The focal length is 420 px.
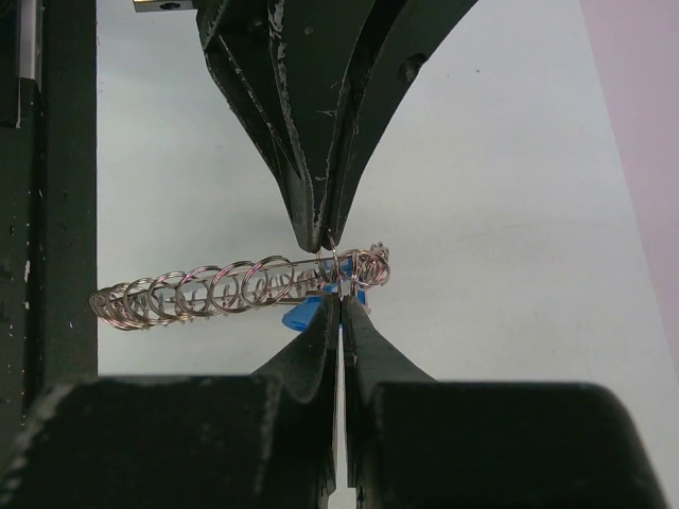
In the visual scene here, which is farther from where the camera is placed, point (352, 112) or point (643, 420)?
point (643, 420)

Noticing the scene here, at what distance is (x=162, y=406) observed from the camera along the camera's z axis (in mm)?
33

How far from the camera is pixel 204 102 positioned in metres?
0.371

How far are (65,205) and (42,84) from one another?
0.328 ft

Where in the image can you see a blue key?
(299,315)

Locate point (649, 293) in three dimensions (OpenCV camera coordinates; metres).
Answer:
(0.432, 0.050, 0.580)

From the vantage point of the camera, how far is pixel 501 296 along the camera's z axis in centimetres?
46.6

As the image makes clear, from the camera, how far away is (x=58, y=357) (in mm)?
290

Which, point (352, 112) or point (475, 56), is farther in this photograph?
point (475, 56)

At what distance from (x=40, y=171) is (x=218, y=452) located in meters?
0.366

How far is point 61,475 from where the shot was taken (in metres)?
0.030

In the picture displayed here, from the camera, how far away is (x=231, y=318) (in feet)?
1.118

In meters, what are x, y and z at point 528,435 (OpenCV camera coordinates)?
(0.014, 0.014, 0.031)

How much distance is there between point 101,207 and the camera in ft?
1.047

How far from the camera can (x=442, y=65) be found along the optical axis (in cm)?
50.8

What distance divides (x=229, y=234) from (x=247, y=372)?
11.6 centimetres

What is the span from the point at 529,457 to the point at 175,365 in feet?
1.071

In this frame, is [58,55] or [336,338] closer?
[336,338]
